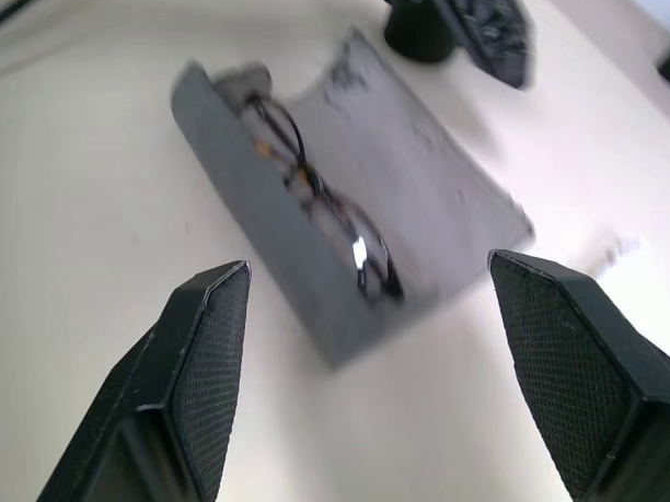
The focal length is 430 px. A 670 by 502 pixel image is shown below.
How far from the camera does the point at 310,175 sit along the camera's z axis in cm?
21.8

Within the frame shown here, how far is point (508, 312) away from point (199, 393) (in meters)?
0.067

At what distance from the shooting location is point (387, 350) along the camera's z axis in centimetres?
18.1

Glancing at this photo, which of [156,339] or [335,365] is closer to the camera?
[156,339]

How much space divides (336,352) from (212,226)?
80mm

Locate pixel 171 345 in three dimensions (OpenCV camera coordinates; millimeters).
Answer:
(-25, 14, 65)

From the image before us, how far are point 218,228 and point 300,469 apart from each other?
0.348 ft

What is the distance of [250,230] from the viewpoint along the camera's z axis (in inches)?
7.51

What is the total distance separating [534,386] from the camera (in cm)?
8.2

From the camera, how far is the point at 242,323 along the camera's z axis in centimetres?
9.7

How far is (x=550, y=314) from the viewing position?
0.076 m

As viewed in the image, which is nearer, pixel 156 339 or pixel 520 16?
pixel 156 339

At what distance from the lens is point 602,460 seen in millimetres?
63

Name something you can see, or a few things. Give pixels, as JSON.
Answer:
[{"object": "glasses", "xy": [316, 195]}]

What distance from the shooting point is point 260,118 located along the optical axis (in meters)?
0.217

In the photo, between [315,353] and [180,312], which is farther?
[315,353]

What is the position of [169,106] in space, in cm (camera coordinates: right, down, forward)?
(-8.7, -7.6, 22.3)

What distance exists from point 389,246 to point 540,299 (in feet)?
0.446
